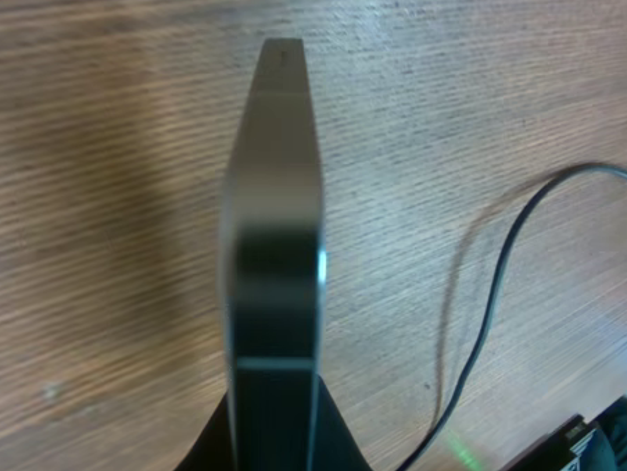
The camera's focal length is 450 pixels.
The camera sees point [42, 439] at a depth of 13cm.
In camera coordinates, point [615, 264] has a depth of 36cm.
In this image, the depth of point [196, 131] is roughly 12cm.
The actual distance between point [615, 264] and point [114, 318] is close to 37cm.
